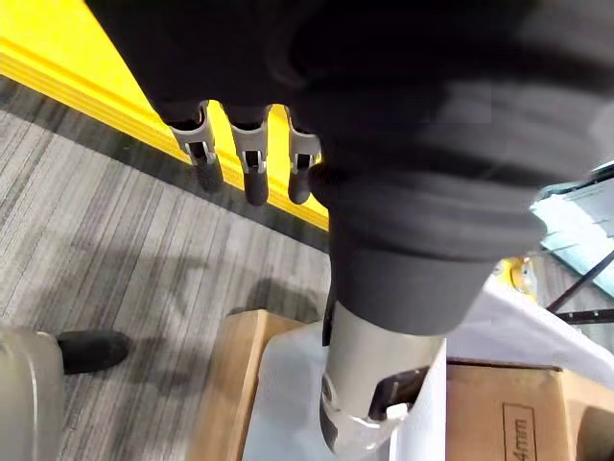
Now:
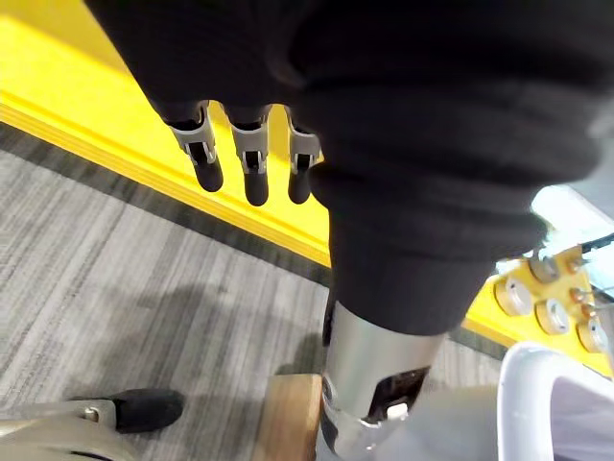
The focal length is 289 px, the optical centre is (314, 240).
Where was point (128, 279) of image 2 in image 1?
[58, 218]
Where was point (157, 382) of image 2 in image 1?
[99, 324]
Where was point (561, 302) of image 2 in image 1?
hidden
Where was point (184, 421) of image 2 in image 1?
[130, 361]
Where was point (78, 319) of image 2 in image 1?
[3, 258]
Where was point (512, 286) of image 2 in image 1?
hidden
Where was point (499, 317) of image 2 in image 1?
hidden
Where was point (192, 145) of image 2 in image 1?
on the gripper
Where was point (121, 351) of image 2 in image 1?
[55, 292]
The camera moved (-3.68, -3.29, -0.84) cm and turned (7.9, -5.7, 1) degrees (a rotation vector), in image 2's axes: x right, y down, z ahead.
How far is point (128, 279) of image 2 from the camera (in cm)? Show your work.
In image 1: (58, 218)
Lens distortion: small
With the camera's turn undone = (58, 218) rotated by (-7.9, 5.7, -1) degrees = (105, 262)
Shift in x = 105 − 128 = -23 px
Pixels from centre = 105 − 314 = -209 px
Depth = (focal length × move right − pixels from centre × move ahead) / shift = (289 × (-3.68) − (-209) × (-0.84)) / (-23) = (-1063.52 − 175.56) / (-23) = -1239.08 / (-23) = 53.9 cm
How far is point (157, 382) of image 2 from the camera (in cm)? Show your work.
In image 1: (99, 324)
Lens distortion: small
With the camera's turn undone = (99, 324) rotated by (-7.9, 5.7, -1) degrees = (133, 366)
Shift in x = 133 − 157 = -24 px
Pixels from centre = 133 − 314 = -181 px
Depth = (focal length × move right − pixels from centre × move ahead) / shift = (289 × (-3.68) − (-181) × (-0.84)) / (-24) = (-1063.52 − 152.04) / (-24) = -1215.56 / (-24) = 50.6 cm
